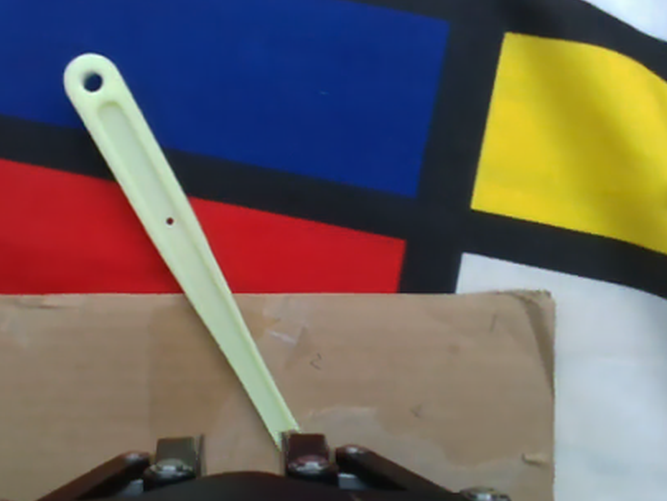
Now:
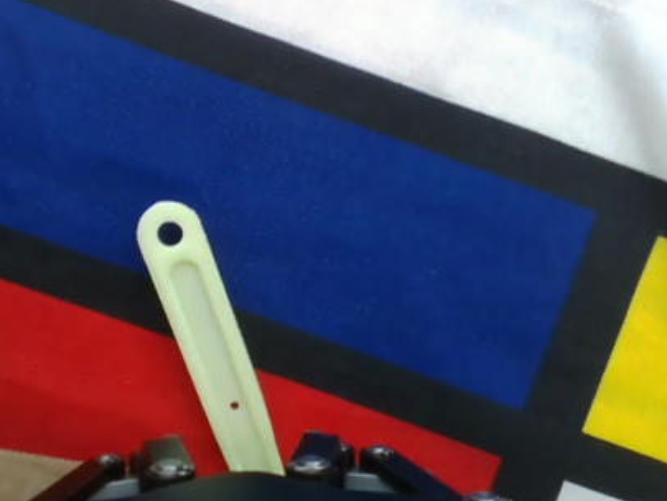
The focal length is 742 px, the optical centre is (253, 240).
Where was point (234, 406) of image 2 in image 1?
[171, 222]
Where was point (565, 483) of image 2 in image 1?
[464, 255]
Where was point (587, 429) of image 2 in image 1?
[474, 206]
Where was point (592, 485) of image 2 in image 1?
[488, 253]
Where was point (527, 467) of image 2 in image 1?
[430, 246]
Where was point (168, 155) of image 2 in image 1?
[86, 25]
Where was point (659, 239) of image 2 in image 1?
[506, 35]
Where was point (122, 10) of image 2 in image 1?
out of view
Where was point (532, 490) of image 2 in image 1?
[437, 266]
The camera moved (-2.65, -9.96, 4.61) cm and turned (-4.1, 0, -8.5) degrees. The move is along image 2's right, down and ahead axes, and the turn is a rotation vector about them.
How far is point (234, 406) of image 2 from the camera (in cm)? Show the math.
Match in image 1: (171, 222)
Lens distortion: small
Without the rotation = (171, 222) rotated by (4.1, 0, 8.5) degrees = (178, 157)
Parallax in y = 157 - 406 = -249 px
Pixels from centre = 157 - 240 = -83 px
Depth = (focal length × move down - pixels from centre × move ahead) / parallax = (742 × (-9.96) - (-83) × 4.61) / (-249) = (-7390.32 - (-382.63)) / (-249) = -7007.69 / (-249) = 28.1 cm
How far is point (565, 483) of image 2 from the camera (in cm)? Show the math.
Match in image 1: (464, 255)
Lens distortion: small
Without the rotation = (464, 255) rotated by (4.1, 0, 8.5) degrees = (463, 233)
Parallax in y = 233 - 483 = -250 px
Pixels from centre = 233 - 240 = -7 px
Depth = (focal length × move down - pixels from centre × move ahead) / parallax = (742 × (-9.96) - (-7) × 4.61) / (-250) = (-7390.32 - (-32.27)) / (-250) = -7358.05 / (-250) = 29.4 cm
